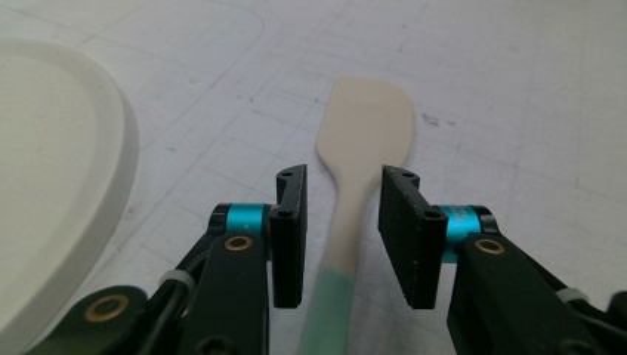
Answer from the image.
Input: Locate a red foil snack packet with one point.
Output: no red foil snack packet in this image
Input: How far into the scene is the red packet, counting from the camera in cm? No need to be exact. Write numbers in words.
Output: not in view
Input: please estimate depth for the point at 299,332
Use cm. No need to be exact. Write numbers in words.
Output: ten centimetres
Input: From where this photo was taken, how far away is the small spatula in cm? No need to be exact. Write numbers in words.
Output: fifteen centimetres
